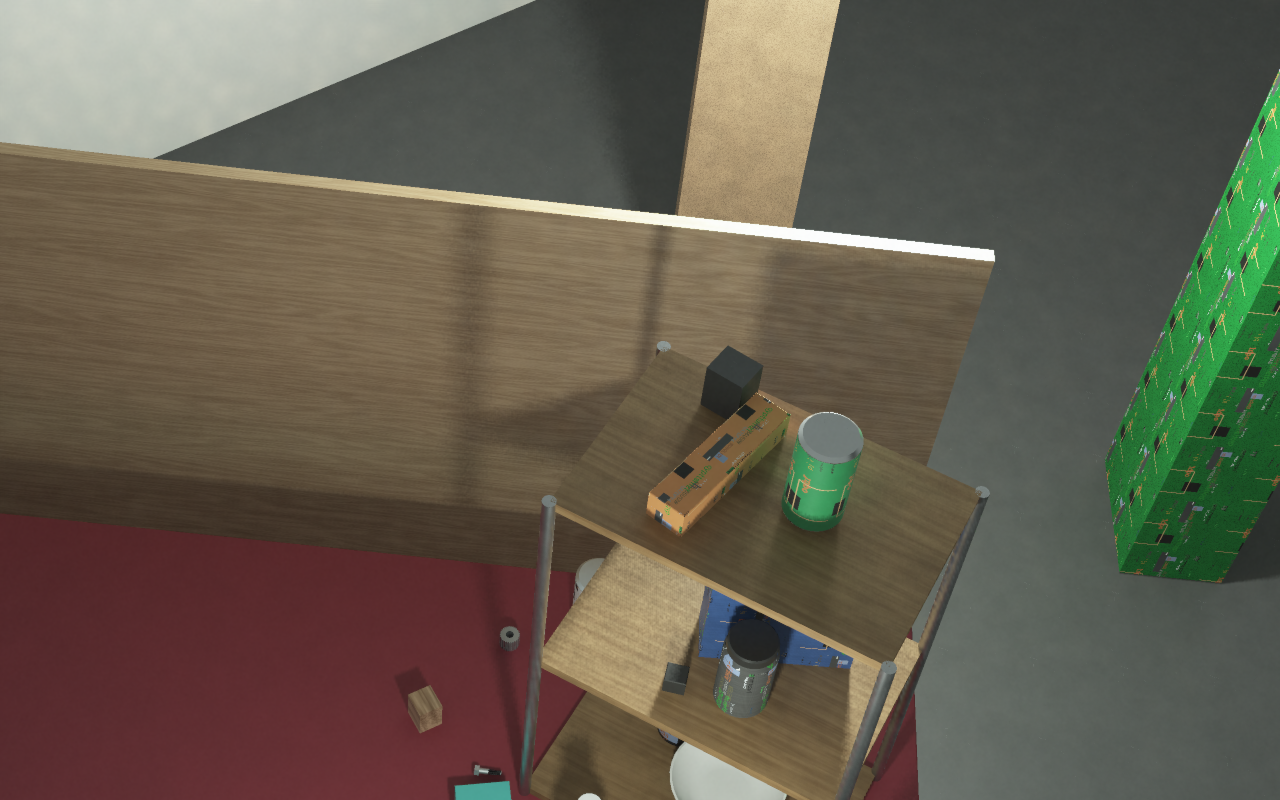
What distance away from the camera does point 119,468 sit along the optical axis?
2795 mm

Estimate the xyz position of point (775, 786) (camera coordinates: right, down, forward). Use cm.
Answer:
(15.1, 43.2, 206.7)

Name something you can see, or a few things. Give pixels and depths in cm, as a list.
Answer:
- box (717, 464): 191.3 cm
- block (730, 382): 195.8 cm

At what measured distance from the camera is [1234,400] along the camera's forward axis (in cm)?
331.0

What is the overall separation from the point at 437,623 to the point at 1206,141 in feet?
9.389

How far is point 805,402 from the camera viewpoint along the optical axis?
8.467ft

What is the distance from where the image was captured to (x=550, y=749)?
240.2 centimetres

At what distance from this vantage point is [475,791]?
2332mm

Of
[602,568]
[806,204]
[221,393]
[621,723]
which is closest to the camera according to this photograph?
[602,568]

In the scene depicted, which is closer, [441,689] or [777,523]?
[777,523]

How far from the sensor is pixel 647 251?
2377 millimetres

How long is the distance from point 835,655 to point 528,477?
0.742 m

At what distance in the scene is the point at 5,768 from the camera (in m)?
2.330

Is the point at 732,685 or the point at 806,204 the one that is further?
the point at 806,204

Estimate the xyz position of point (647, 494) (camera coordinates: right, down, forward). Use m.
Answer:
(0.008, 0.098, 1.926)

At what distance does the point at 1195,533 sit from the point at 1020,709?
50.2 cm

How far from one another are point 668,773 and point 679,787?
0.125 ft

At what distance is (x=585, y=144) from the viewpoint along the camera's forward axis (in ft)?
14.481
